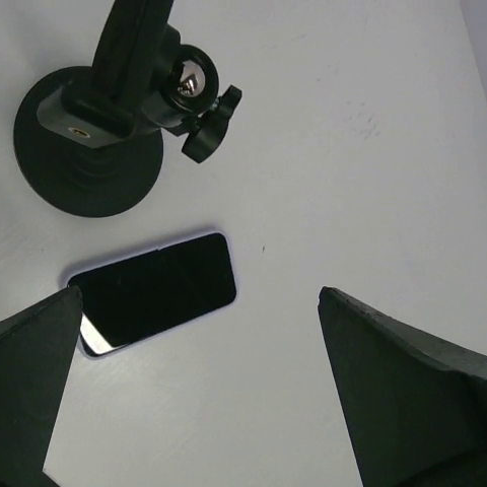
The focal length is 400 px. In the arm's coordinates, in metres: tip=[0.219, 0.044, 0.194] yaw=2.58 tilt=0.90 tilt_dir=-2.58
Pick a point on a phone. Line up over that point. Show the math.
Phone: pixel (139, 296)
Spot straight below the gripper: (88, 249)
Offset right in the image ~ 0.039 m
Offset up in the image ~ -0.040 m
Image right, in the arm's axes = (cos(yaw), sin(yaw)) = (cos(2.58), sin(2.58)) = (-0.846, 0.533)
Image up, in the arm's axes = (-sin(yaw), cos(yaw)) = (-0.533, -0.846)
Move = offset right * image right + offset up * image up = 0.039 * (-0.846, 0.533) + (-0.040) * (-0.533, -0.846) = (-0.012, 0.055) m
Goal = tip + move = (0.219, 0.044) + (-0.012, 0.055) = (0.207, 0.099) m
Length of the move = sqrt((-0.012)**2 + 0.055**2) = 0.056 m
Lined up before the move (within 0.02 m)? 0.056 >= 0.02, so no
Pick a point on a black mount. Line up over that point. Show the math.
Black mount: pixel (90, 124)
Spot straight below the gripper: (88, 249)
Offset right in the image ~ -0.040 m
Offset up in the image ~ 0.059 m
Image right, in the arm's axes = (cos(yaw), sin(yaw)) = (cos(2.58), sin(2.58)) = (-0.846, 0.533)
Image up, in the arm's axes = (-sin(yaw), cos(yaw)) = (-0.533, -0.846)
Move = offset right * image right + offset up * image up = -0.040 * (-0.846, 0.533) + 0.059 * (-0.533, -0.846) = (0.002, -0.071) m
Goal = tip + move = (0.219, 0.044) + (0.002, -0.071) = (0.221, -0.027) m
Length of the move = sqrt(0.002**2 + (-0.071)**2) = 0.071 m
Lined up before the move (within 0.02 m)? 0.071 >= 0.02, so no
